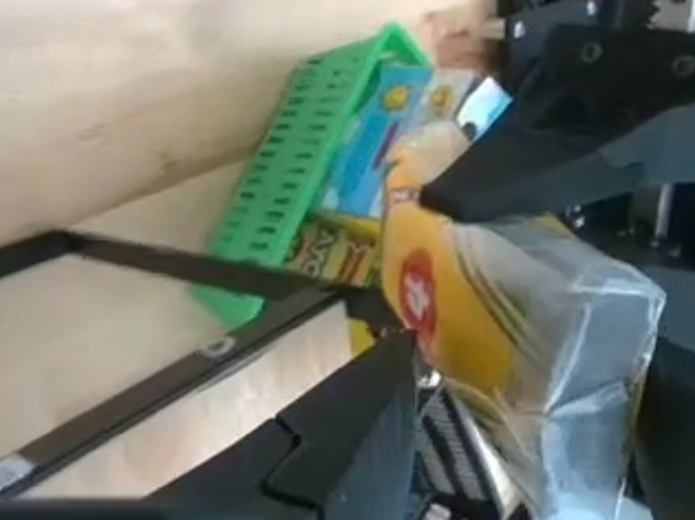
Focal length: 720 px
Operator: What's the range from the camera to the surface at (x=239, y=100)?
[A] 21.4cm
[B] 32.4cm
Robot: B
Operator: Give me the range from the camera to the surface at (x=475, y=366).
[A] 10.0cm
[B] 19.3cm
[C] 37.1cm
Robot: A
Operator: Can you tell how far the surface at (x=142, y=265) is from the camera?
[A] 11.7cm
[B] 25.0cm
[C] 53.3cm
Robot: B
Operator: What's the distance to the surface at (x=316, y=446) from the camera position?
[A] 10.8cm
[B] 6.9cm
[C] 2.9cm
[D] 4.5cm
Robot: B
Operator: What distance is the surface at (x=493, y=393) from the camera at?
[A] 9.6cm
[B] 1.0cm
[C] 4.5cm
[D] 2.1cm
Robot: A
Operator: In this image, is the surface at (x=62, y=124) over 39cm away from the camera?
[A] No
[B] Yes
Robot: A
